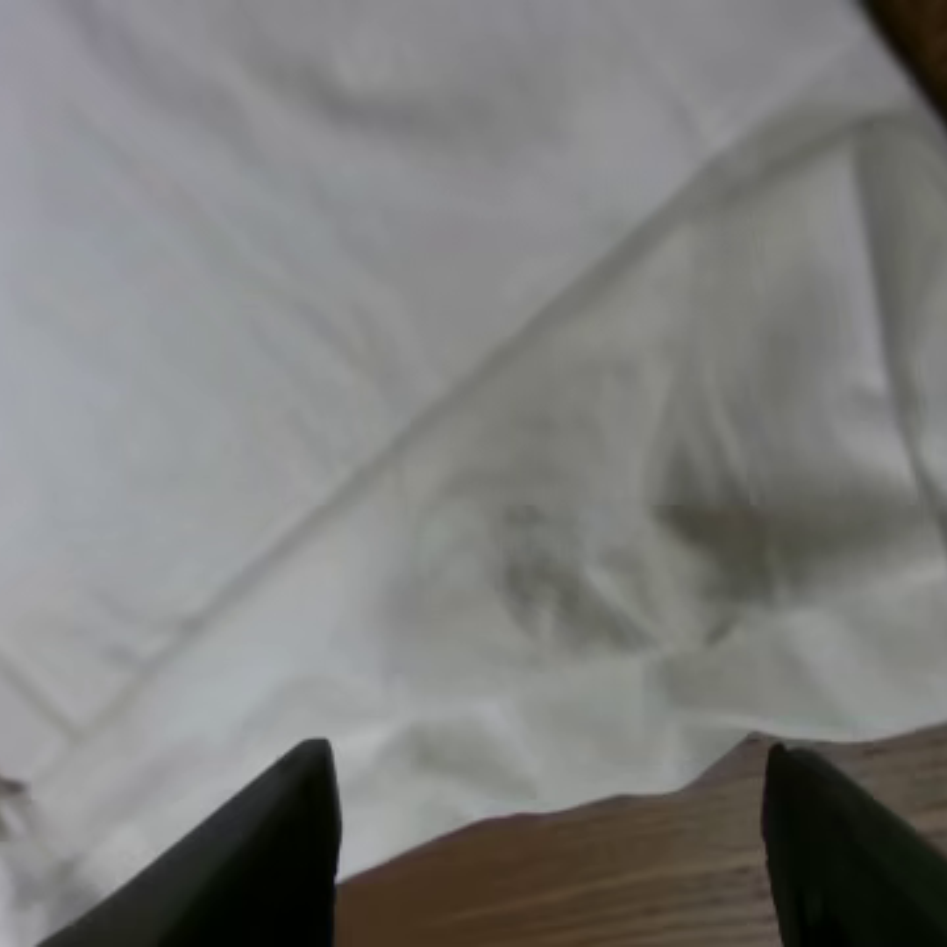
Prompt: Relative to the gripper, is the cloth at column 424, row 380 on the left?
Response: yep

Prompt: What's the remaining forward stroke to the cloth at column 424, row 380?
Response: approximately 0.098m

